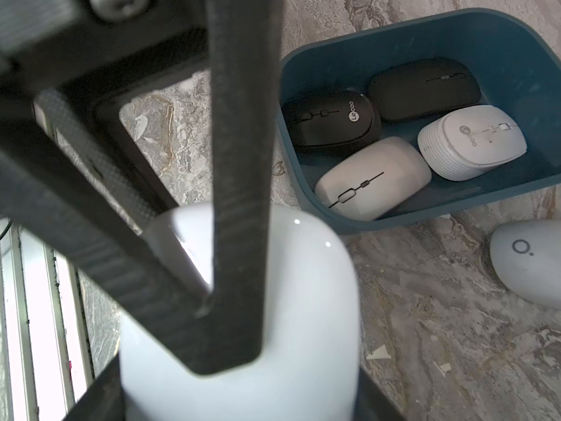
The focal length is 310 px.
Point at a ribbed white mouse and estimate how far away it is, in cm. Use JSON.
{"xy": [472, 142], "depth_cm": 27.4}
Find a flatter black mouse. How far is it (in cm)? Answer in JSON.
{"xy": [424, 89], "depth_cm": 30.9}
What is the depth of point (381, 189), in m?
0.270
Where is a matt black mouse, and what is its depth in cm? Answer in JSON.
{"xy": [330, 120], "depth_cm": 29.6}
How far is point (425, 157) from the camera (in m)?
0.289
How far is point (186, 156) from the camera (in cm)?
32.2
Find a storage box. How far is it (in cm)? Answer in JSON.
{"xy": [530, 55], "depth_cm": 27.8}
